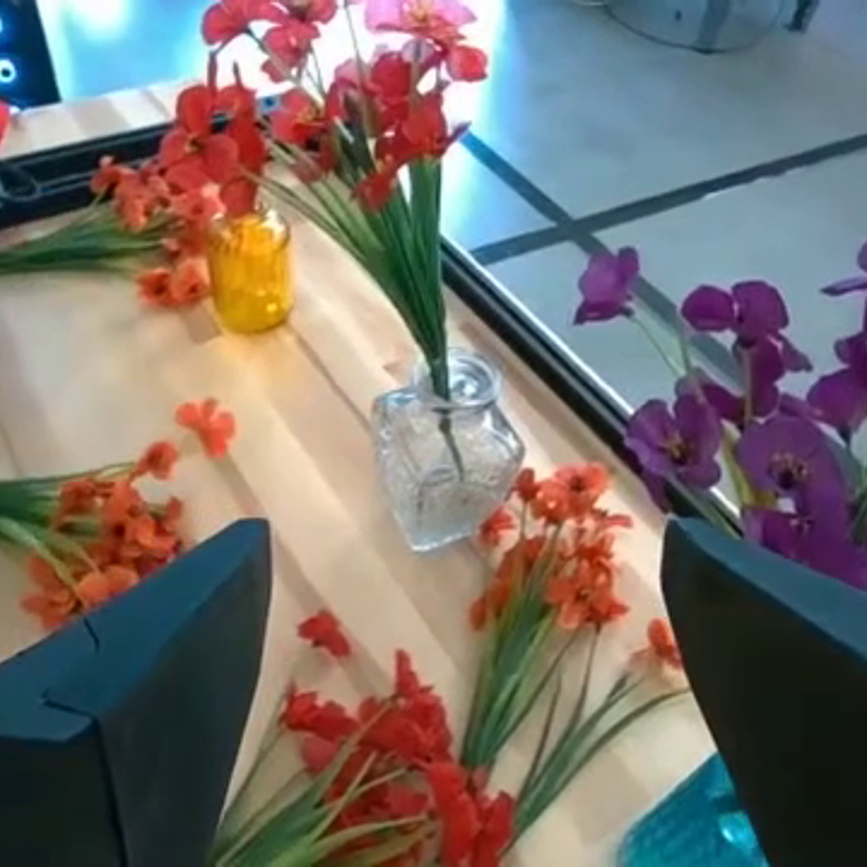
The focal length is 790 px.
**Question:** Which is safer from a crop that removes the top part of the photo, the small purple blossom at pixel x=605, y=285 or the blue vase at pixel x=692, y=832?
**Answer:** the blue vase

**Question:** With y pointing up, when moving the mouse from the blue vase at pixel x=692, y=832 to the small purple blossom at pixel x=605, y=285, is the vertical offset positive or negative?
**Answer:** positive

